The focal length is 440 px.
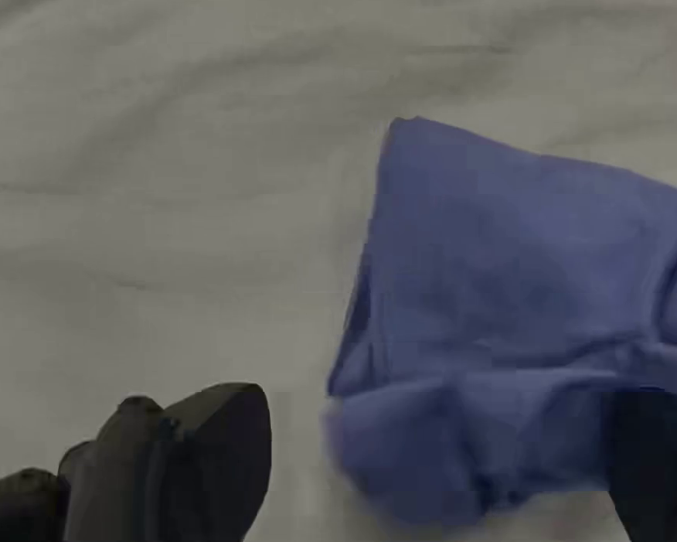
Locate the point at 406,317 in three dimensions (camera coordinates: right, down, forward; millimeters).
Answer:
(22, 15, 143)

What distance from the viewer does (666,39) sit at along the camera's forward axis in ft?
0.463

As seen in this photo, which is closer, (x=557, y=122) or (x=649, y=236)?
(x=649, y=236)

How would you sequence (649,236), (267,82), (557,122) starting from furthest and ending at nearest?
1. (267,82)
2. (557,122)
3. (649,236)

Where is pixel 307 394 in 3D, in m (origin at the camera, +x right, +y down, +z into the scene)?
(-0.012, 0.042, 0.150)

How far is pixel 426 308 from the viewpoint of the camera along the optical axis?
142mm

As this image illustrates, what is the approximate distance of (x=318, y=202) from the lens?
0.160 meters

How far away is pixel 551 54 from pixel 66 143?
23.0cm

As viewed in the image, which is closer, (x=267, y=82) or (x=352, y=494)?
(x=352, y=494)

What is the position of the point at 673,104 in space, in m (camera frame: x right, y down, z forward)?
(0.139, -0.067, 0.137)

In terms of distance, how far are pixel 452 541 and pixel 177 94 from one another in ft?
0.678

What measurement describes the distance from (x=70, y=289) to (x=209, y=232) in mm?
73

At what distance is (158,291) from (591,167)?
0.553 feet

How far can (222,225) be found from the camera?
0.165 metres

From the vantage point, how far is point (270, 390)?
152 mm

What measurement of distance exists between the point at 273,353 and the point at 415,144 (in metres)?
0.089

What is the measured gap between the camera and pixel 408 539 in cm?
13.4

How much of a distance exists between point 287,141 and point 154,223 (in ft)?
0.208

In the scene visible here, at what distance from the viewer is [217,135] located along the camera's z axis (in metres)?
0.173

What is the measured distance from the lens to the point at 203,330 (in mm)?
160

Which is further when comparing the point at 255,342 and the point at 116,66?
the point at 116,66

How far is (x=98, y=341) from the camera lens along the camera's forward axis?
0.550ft

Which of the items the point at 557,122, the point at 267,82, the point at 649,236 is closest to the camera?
the point at 649,236
